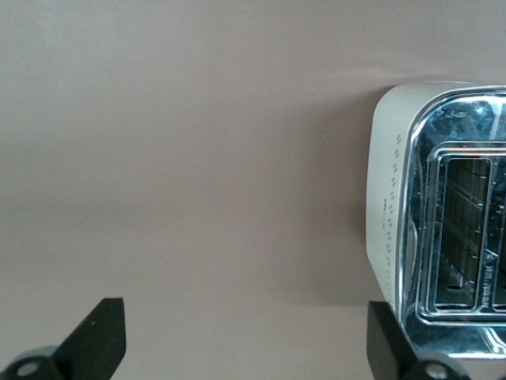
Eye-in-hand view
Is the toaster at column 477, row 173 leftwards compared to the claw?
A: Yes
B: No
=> B
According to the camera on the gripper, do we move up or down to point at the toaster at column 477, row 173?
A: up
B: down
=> A
